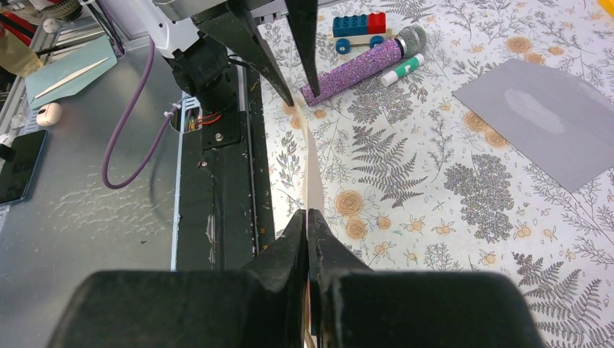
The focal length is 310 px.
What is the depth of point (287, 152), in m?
0.519
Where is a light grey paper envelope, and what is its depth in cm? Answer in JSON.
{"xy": [547, 110], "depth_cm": 46.6}
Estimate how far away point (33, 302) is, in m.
0.472
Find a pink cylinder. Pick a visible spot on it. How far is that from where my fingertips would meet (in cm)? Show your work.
Where the fingertips would meet: pixel (308, 216), depth ~ 14.9 cm
Pink cylinder: pixel (382, 56), depth ~ 53.4 cm
Ahead = object depth - fingertip depth = 53.4 - 14.9 = 38.5 cm
Right of the fingertips ~ 12.5 cm
Down from the fingertips ~ -22.6 cm
Straight-line distance = sqrt(ahead**2 + right**2 + down**2) = sqrt(38.5**2 + 12.5**2 + (-22.6)**2) = 46.4 cm
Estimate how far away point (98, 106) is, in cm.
66.3
